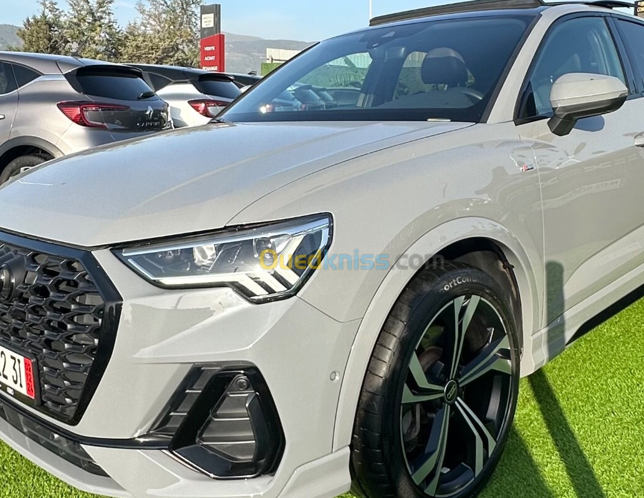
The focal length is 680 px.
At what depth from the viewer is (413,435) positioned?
1.94 meters

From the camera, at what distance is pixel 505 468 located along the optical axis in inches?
90.4

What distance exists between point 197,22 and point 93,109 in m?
65.3

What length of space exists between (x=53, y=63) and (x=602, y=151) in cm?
503

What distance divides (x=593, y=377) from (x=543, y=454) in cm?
72

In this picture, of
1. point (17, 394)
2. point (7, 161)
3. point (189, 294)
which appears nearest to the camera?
point (189, 294)

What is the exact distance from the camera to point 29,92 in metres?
5.89

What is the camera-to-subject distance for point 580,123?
2542 millimetres

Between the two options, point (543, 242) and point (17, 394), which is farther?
point (543, 242)

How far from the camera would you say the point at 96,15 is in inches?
1991

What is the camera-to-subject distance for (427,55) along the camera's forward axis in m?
2.76

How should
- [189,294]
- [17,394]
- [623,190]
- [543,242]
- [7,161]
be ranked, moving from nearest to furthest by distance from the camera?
[189,294], [17,394], [543,242], [623,190], [7,161]

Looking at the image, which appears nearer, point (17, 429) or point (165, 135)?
point (17, 429)

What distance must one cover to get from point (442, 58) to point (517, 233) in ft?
2.86

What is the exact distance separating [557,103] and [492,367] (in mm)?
923

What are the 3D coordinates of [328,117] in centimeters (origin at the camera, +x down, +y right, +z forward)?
(-50, 3, 257)

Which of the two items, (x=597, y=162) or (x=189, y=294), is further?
(x=597, y=162)

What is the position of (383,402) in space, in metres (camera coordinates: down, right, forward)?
(0.40, 0.16, 1.75)

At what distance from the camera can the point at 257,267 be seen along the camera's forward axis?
160 centimetres

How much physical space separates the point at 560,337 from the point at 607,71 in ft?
4.40

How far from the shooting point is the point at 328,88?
2.97 metres

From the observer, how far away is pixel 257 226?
163 centimetres

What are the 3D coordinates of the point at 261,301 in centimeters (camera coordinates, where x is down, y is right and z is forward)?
(12, -14, 159)
